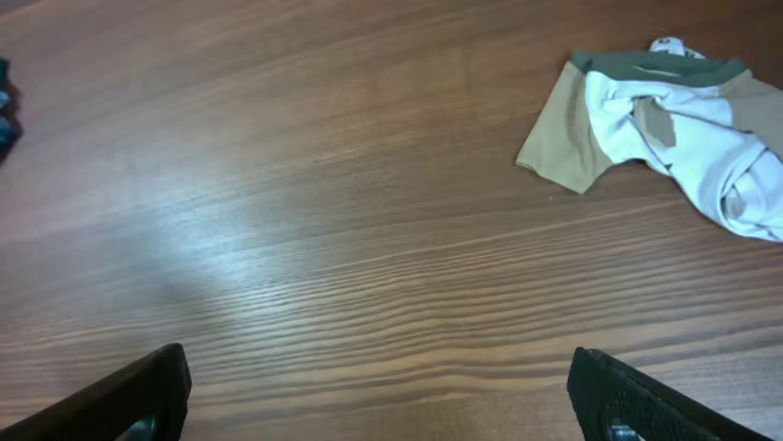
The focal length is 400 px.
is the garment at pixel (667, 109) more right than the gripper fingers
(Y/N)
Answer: Y.
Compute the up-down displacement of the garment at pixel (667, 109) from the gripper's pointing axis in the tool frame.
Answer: Up by 11 mm.
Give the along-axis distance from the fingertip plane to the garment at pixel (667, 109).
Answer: 313 mm.
